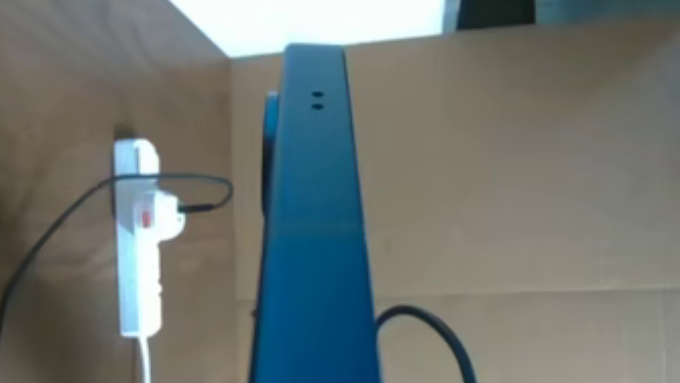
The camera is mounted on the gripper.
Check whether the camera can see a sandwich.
No

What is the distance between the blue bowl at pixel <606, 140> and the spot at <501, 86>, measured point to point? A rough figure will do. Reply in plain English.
There isn't a blue bowl in this view.

